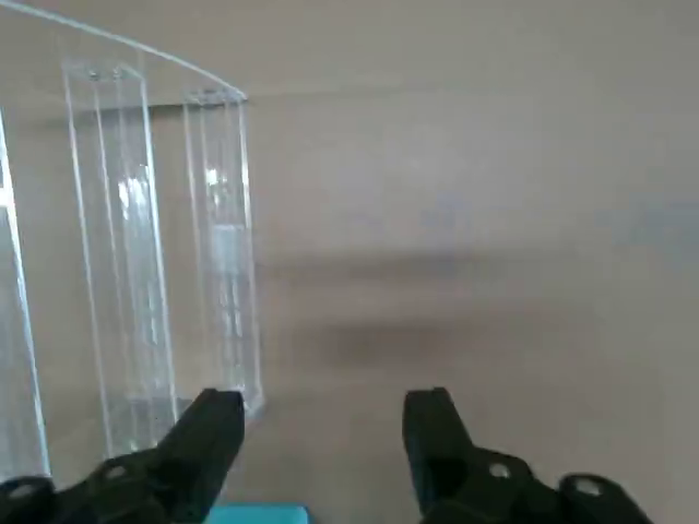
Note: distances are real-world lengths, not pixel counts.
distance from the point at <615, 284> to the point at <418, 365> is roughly 204 mm
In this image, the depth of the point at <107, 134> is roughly 429 mm.
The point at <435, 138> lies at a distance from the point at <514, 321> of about 194 mm.
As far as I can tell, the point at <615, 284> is 402 mm from the camera.
